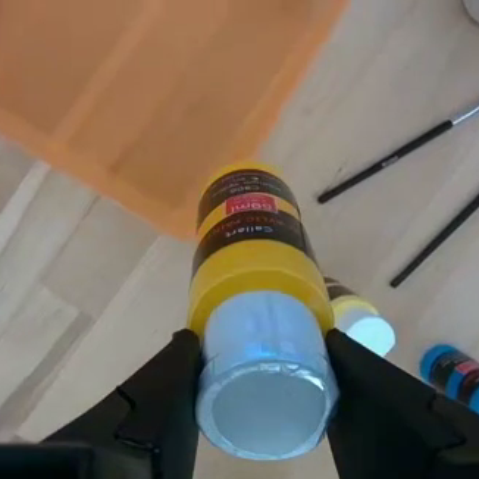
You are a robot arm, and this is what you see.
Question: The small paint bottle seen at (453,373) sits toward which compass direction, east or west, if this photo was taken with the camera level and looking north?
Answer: east

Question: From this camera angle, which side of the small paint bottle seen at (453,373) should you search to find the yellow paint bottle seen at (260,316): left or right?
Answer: left

